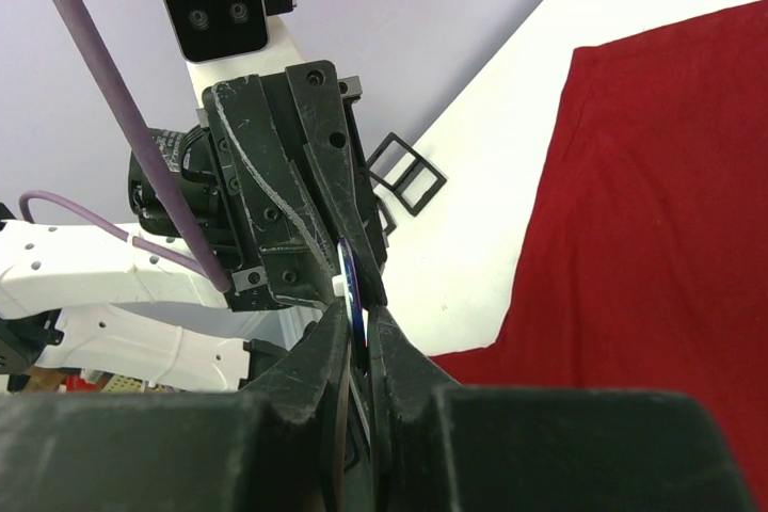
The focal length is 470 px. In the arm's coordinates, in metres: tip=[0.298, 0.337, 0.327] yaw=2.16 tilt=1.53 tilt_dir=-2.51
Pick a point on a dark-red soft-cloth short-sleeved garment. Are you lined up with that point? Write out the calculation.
Dark-red soft-cloth short-sleeved garment: pixel (668, 290)
Where the gripper would land if lowered vertically: (665, 466)
Error right in the picture ≈ 0.049 m
Error up in the picture ≈ 0.129 m
Picture right, in the arm's axes = (cos(yaw), sin(yaw)) = (cos(2.16), sin(2.16)) = (-0.556, 0.831)
Picture up, in the arm's axes = (-sin(yaw), cos(yaw)) = (-0.831, -0.556)
Move = error right × picture right + error up × picture up = 0.049 × (-0.556, 0.831) + 0.129 × (-0.831, -0.556) = (-0.134, -0.031) m
Target = tip + move = (0.298, 0.337) + (-0.134, -0.031) = (0.164, 0.306) m
Length of the move = √((-0.134)² + (-0.031)²) = 0.138 m
Lined up (within 0.02 m)? 0.138 ≥ 0.02, so no
